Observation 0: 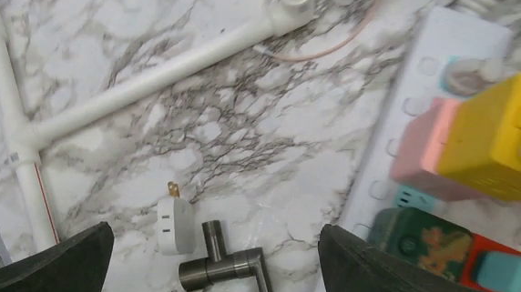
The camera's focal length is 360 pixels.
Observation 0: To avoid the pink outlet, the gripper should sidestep left.
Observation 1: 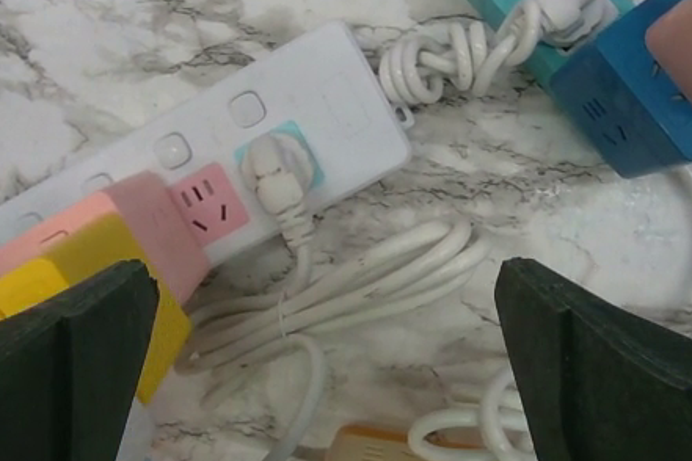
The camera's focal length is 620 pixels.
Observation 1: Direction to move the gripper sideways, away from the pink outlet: right.
